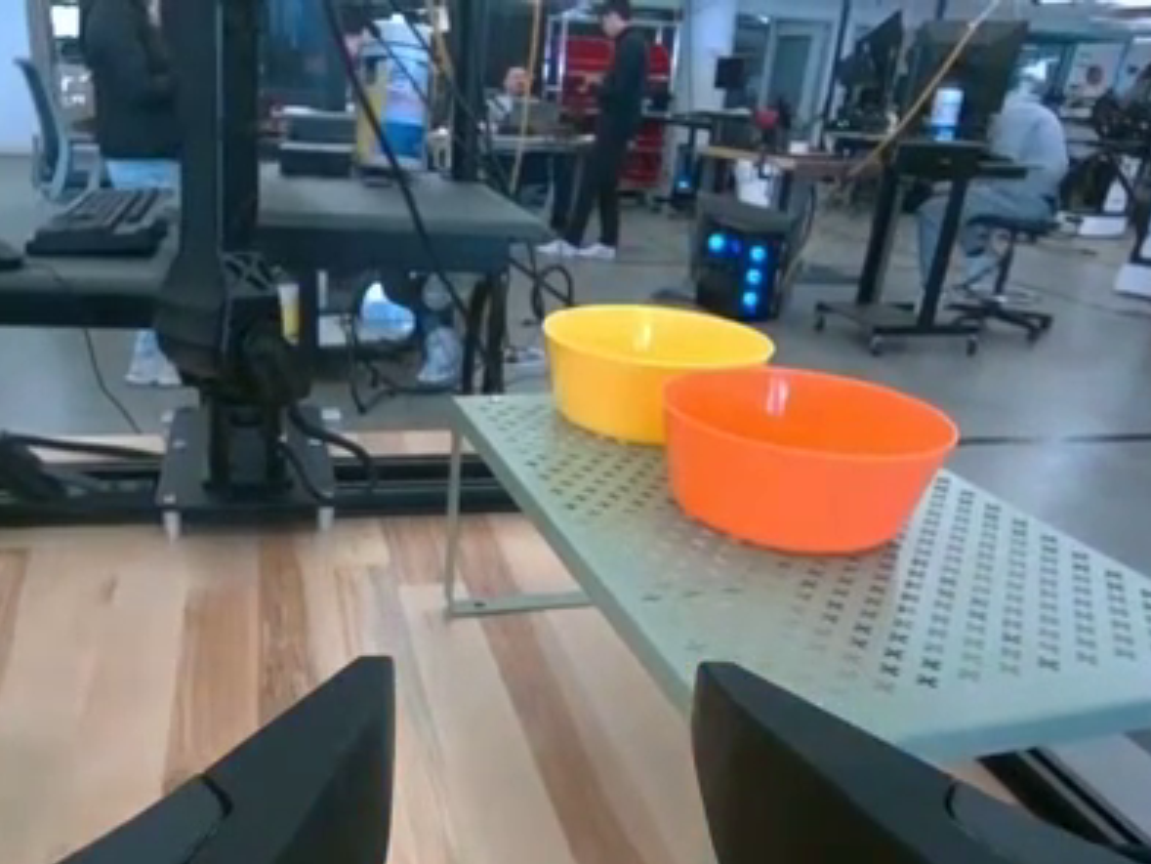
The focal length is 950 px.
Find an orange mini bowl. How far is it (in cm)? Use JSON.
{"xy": [806, 493], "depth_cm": 35.4}
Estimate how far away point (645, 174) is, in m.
5.169
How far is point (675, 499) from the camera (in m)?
0.409
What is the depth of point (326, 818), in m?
0.074
